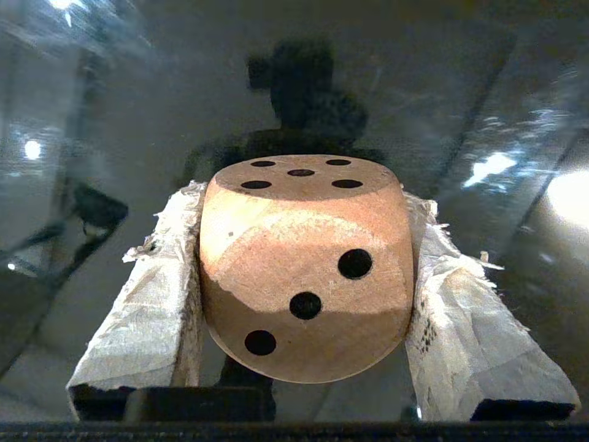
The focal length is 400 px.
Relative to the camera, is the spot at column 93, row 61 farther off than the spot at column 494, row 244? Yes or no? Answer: No.
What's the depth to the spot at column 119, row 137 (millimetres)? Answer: Somewhere near 146 mm.
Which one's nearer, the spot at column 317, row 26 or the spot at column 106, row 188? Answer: Pretty sure it's the spot at column 317, row 26.
